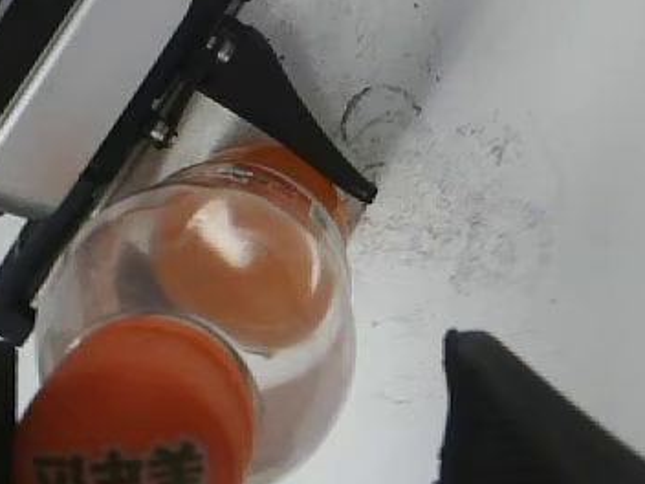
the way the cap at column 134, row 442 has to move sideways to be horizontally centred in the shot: right.
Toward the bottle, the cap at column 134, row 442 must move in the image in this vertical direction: up.
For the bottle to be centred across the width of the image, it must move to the right.
